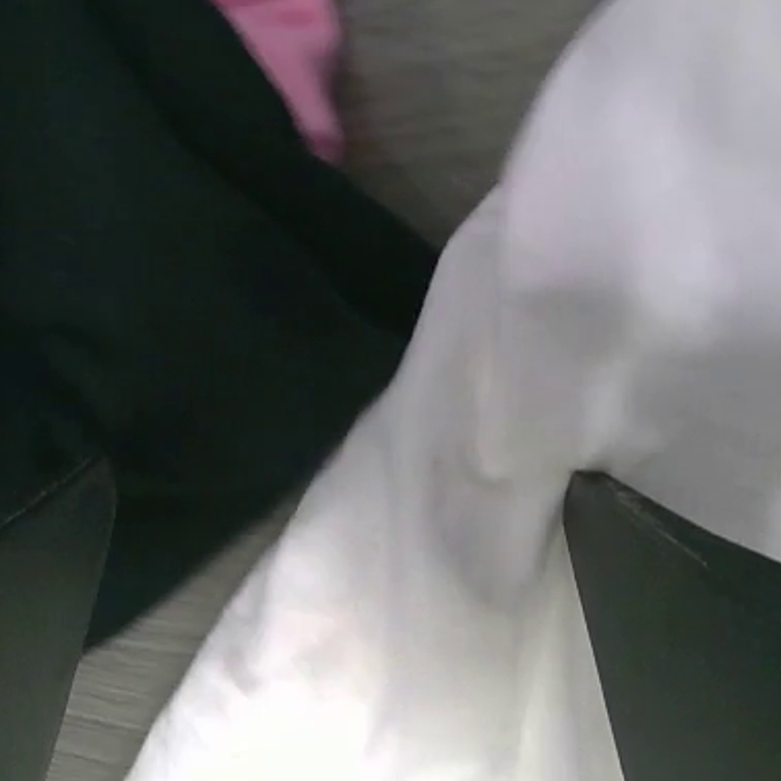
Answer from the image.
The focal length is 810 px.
The gripper's remaining advance to be level with the cloth seen at (279, 9) is 6 cm.
The gripper's remaining advance to be level with the white fabric seen at (726, 284) is 1 cm.
